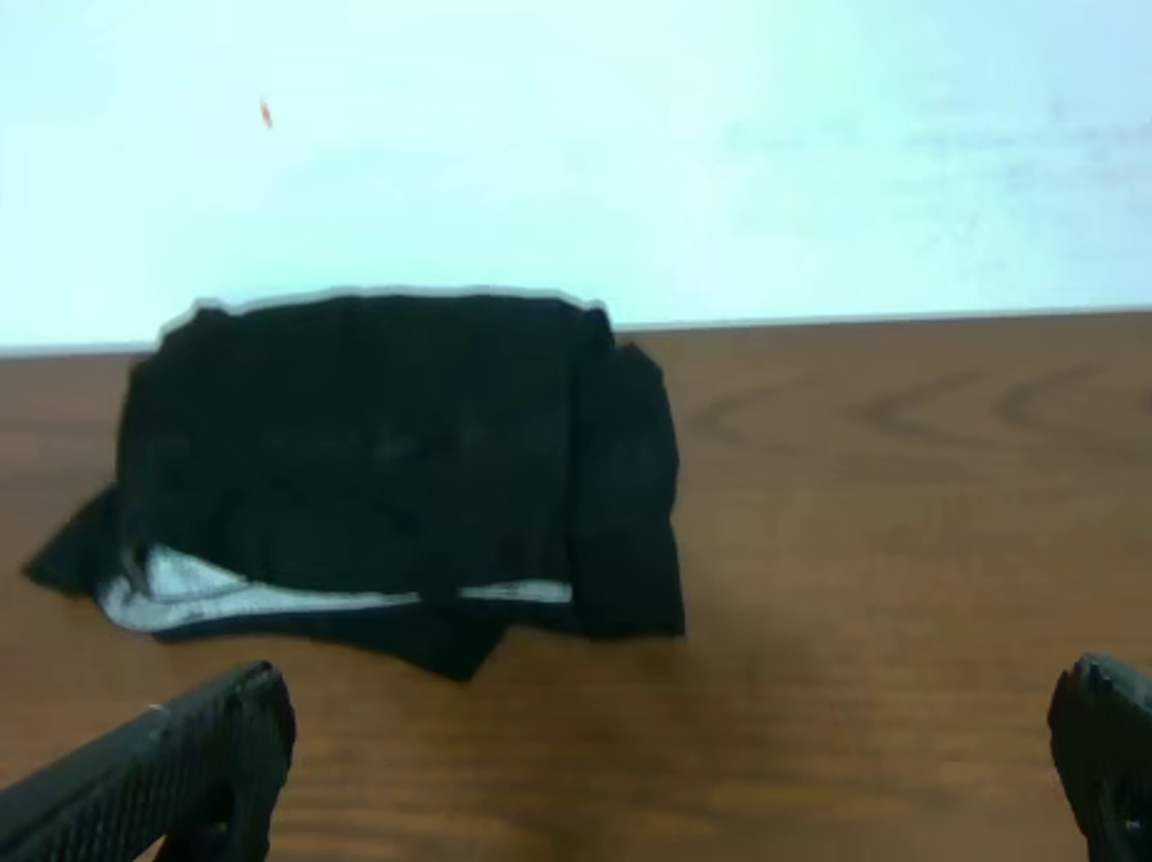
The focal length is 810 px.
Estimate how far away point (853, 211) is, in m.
0.548
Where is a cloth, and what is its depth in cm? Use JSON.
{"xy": [388, 490], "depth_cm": 43.4}
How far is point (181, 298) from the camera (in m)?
0.548
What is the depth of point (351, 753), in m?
0.367
